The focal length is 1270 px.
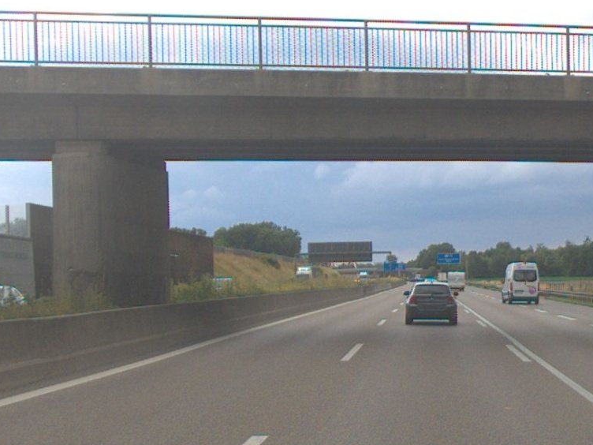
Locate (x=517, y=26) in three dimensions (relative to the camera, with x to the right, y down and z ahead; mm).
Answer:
(5381, -4572, 30818)

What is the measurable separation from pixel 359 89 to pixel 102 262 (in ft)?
24.1

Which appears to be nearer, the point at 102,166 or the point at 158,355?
the point at 158,355

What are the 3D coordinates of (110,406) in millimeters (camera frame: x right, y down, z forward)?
(-2237, 2140, 15869)

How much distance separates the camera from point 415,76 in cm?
3039

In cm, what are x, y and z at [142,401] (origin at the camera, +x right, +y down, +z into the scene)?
(-194, 217, 1655)

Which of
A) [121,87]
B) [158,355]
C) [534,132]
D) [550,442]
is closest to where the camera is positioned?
[550,442]

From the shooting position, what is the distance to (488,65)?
30.8 metres

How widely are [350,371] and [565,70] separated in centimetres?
1259

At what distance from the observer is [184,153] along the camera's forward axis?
3566 centimetres

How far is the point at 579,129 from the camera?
32.0 m

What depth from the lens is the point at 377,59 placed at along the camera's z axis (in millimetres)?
30538

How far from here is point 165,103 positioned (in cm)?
3069

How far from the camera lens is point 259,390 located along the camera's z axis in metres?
17.8

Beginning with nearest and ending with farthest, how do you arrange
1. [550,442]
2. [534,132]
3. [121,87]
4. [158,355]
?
[550,442] → [158,355] → [121,87] → [534,132]

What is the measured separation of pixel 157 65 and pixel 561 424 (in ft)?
61.7

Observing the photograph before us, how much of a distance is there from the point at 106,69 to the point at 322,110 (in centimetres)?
519

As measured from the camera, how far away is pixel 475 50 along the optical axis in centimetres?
3069

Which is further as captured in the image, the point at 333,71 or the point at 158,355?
the point at 333,71

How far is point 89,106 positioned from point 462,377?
13.9 meters

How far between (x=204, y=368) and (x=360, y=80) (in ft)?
32.4

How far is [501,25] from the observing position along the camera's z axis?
1212 inches
